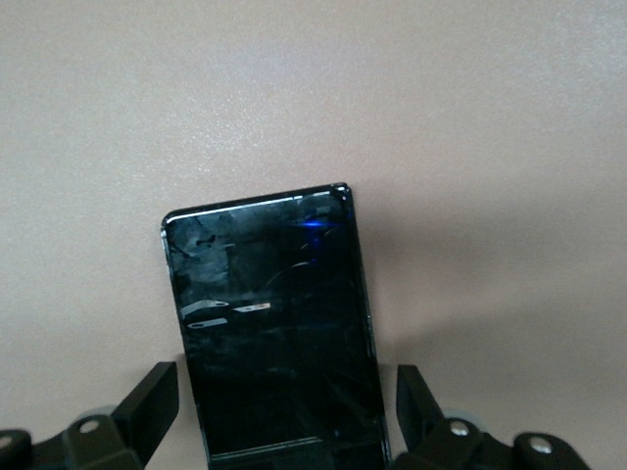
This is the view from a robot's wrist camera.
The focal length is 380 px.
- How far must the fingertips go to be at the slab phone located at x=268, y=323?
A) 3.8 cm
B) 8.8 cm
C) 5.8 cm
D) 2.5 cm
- A
